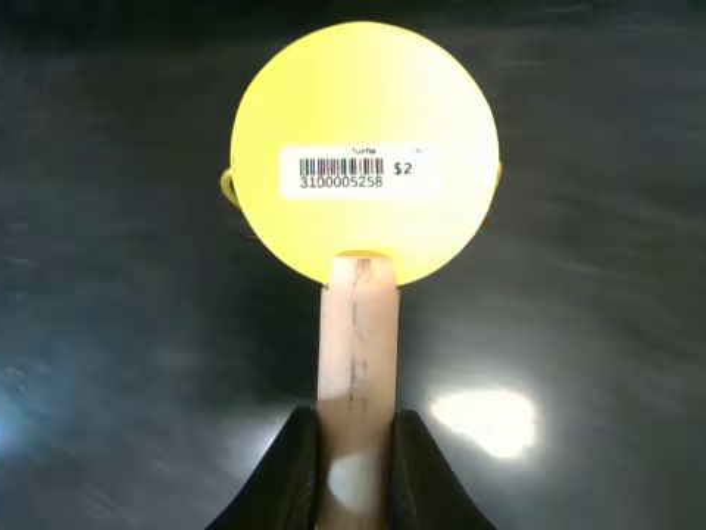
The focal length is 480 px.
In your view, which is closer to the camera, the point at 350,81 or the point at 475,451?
the point at 350,81

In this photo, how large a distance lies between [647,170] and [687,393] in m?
0.073

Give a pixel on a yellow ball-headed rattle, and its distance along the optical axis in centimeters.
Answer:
(364,147), 8.8 centimeters

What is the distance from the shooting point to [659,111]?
151 mm

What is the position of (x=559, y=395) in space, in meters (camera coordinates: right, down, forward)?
(0.066, 0.041, 0.152)

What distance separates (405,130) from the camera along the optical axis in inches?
3.46

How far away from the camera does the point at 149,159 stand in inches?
5.72

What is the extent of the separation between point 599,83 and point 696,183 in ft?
0.147

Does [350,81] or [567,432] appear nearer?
[350,81]

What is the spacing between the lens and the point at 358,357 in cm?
8.7

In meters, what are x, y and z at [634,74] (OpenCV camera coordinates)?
(0.089, -0.060, 0.151)

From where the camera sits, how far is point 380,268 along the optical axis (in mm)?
88

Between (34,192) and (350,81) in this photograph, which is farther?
(34,192)

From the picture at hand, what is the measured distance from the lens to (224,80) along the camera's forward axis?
0.146 meters

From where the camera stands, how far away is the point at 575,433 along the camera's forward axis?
0.152 meters

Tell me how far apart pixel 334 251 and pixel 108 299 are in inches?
3.59

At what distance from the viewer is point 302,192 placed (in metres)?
0.089

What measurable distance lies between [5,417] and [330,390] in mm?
120
